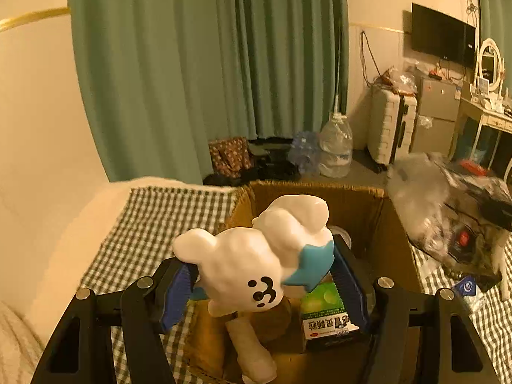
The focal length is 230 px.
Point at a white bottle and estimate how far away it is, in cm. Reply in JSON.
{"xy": [335, 140], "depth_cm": 147.1}
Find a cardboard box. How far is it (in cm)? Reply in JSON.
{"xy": [350, 204], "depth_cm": 31.3}
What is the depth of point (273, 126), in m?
2.14
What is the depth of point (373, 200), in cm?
29.9
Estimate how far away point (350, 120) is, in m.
1.89
